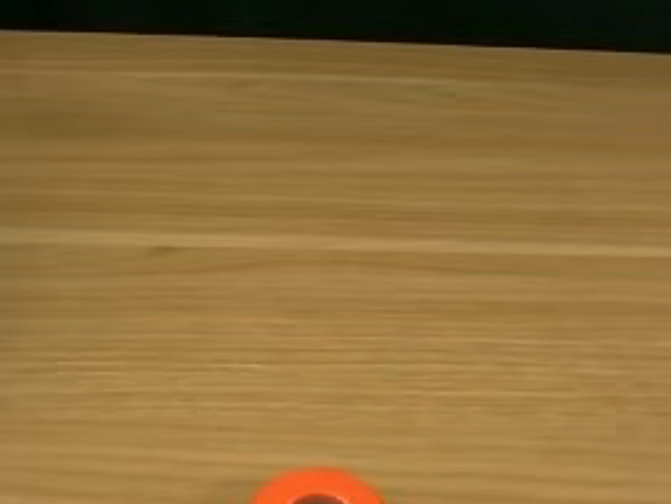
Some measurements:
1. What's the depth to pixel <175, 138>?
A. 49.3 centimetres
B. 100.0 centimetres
A.
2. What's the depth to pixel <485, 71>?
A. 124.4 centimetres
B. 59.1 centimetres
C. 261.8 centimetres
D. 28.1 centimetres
B.
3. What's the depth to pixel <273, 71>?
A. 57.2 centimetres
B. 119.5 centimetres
A.
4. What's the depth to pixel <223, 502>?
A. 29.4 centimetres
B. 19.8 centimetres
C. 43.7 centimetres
A.
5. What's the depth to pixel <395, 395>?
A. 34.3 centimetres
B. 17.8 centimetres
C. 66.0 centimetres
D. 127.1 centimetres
A.
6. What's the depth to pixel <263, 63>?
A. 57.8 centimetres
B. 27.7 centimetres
A.
